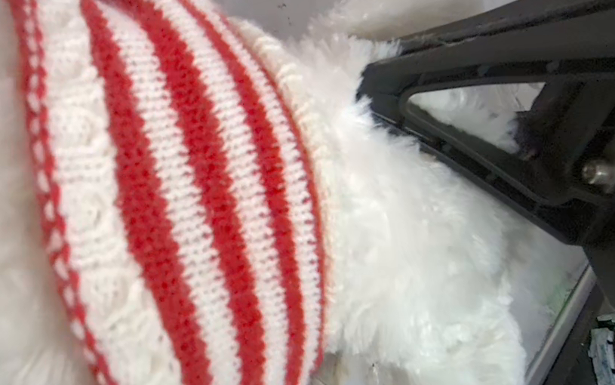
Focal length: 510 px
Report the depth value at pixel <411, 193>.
Approx. 6.5 inches.
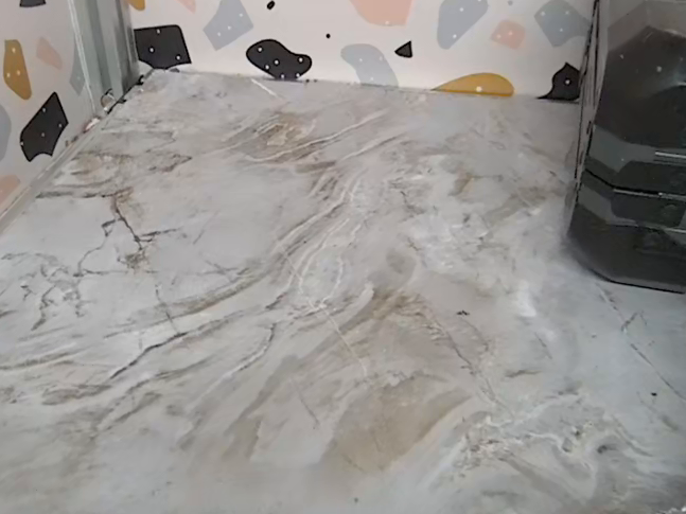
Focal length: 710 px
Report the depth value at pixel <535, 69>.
Approx. 19.7 inches.
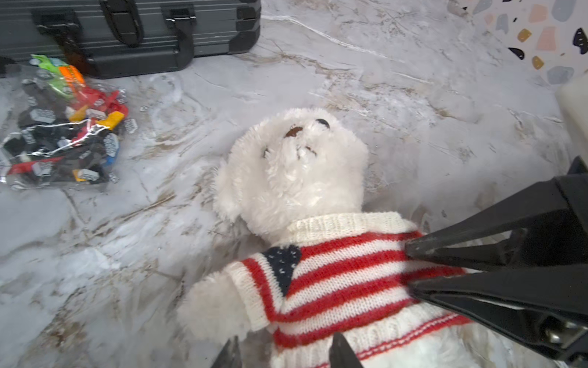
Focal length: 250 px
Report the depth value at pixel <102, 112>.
Approx. 9.9 inches.
